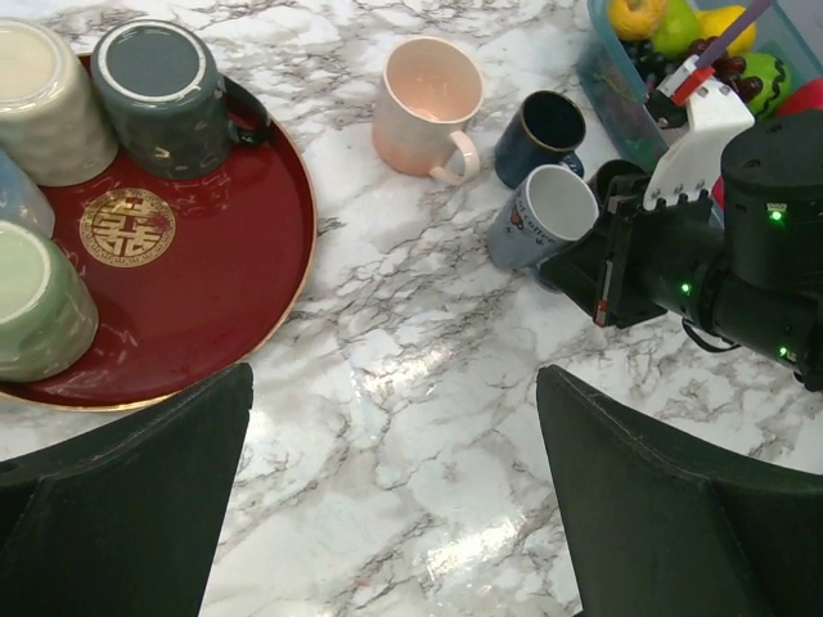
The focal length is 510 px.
The light blue mug at x=23, y=206 should sit in the middle of the final image. Adding canvas is not allowed, only trimming: which side, left or right?

right

Cropping away the upper part of the picture bit by bit, which of the blue-grey mug at x=161, y=86 or the green mug at x=46, y=305 is the last to remain?

the green mug

If the light blue mug at x=23, y=206 and the blue-grey mug at x=161, y=86 swapped places, would the light blue mug at x=23, y=206 end up farther left in the picture?

no

Which half of the picture would contain the green mug at x=46, y=305, right or left, after a flip that keeps the left and right edges where they are?

left

